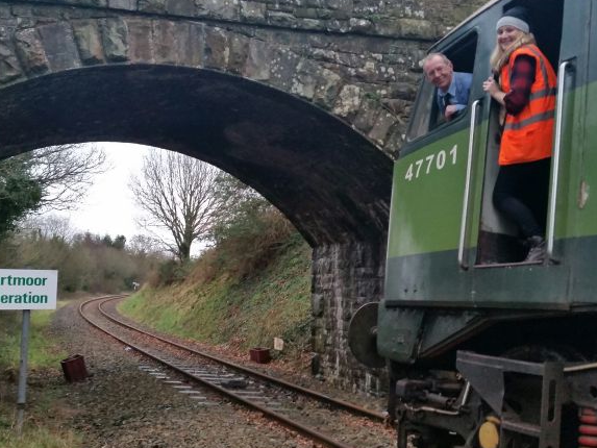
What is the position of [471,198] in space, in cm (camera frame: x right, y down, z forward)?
(93, -14, 384)

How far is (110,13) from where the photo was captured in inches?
312

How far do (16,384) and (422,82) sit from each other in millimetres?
9313

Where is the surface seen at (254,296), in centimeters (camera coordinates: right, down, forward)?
(-136, 224, 2174)

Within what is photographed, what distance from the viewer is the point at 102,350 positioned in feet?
60.3

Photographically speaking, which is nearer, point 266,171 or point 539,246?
point 539,246

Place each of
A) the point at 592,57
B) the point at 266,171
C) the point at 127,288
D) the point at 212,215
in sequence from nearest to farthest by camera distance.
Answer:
1. the point at 592,57
2. the point at 266,171
3. the point at 212,215
4. the point at 127,288

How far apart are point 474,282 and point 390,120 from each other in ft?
17.5

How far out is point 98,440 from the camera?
25.7 ft

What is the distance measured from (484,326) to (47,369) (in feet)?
41.3

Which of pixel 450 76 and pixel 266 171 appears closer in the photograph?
pixel 450 76

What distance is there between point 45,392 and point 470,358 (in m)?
9.27

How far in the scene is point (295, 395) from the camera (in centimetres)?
1119

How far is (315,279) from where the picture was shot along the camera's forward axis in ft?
43.9

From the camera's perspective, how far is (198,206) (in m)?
38.8

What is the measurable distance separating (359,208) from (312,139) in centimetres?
156

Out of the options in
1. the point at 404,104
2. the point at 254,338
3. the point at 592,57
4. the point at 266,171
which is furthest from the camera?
the point at 254,338

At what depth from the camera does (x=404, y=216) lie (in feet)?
16.0

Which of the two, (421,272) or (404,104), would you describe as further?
(404,104)

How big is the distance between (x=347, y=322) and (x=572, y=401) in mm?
8739

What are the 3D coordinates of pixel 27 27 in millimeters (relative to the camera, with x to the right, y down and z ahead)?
(-2994, -2172, 7683)

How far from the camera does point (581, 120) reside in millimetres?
3117

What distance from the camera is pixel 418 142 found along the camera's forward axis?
16.1ft
